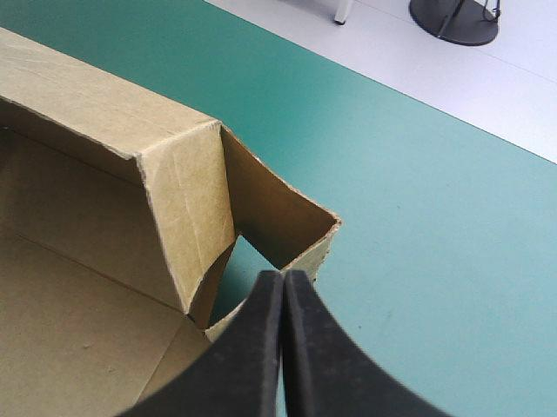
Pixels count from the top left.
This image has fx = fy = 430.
Depth estimate for the surface at (473,46), please. [m] Leave out the unit.
1.398
Of the two, the surface at (218,23) and the surface at (322,268), which one is farther back?
surface at (218,23)
Is the surface at (252,48) farther from the camera than the surface at (14,145), or is it the other way around?
surface at (252,48)
Depth comparison between the surface at (236,102) and the surface at (447,383): which is farther?
surface at (236,102)
